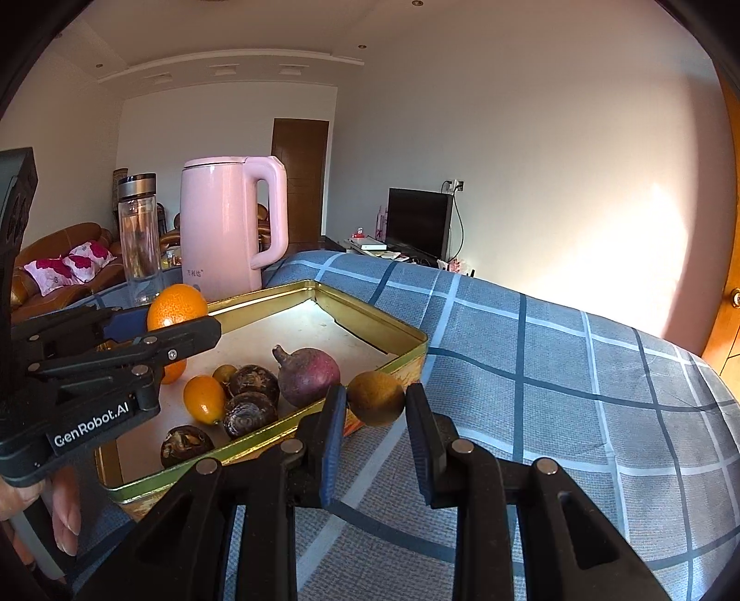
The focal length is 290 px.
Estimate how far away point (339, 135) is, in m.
3.534
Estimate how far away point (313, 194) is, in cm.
409.2
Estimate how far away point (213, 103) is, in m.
2.776
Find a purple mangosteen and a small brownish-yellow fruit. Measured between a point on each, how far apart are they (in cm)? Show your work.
Purple mangosteen: at (309, 376), depth ~ 20.3 cm
Small brownish-yellow fruit: at (376, 399), depth ~ 11.6 cm
Difference in the image plane ~ 4.9 cm
Depth difference = 20.3 - 11.6 = 8.7 cm
Total distance = sqrt(difference in the image plane**2 + depth difference**2) = sqrt(4.9**2 + 8.7**2) = 10.0 cm
